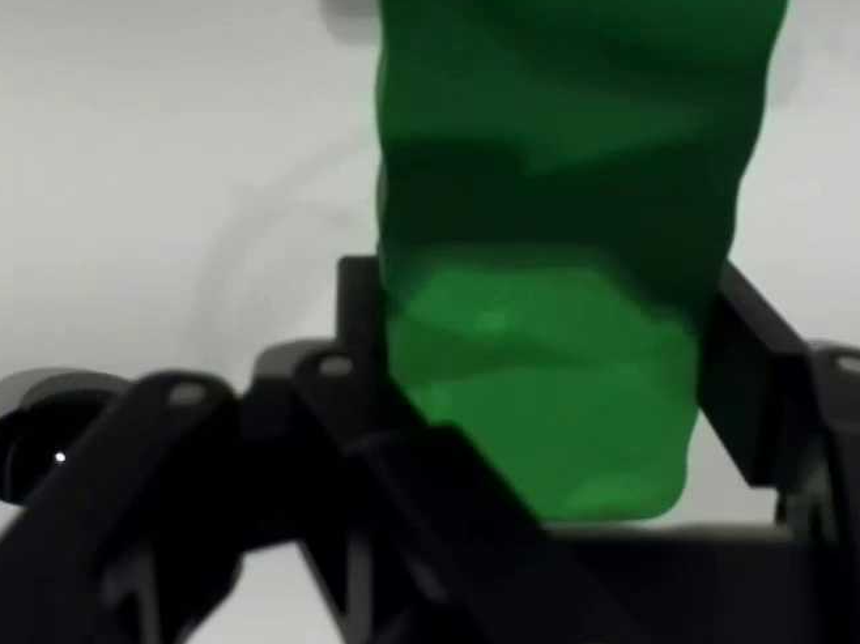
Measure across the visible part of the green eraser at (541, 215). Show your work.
Physical size ≈ 5.4 cm
Endpoints: (380, 211), (735, 220)
Apparent size = √((735 − 380)² + (220 − 211)²) = 355 px
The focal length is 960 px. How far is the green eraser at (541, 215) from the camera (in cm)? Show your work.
Distance = focal length × physical size ÷ apparent size = 960 × 5.4 ÷ 355 = 14.6 cm
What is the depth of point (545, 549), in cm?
8.4
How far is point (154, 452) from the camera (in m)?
0.10
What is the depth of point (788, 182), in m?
0.32
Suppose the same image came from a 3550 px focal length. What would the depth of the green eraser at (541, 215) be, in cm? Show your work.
Distance = focal length × physical size ÷ apparent size = 3550 × 5.4 ÷ 355 = 54.0 cm
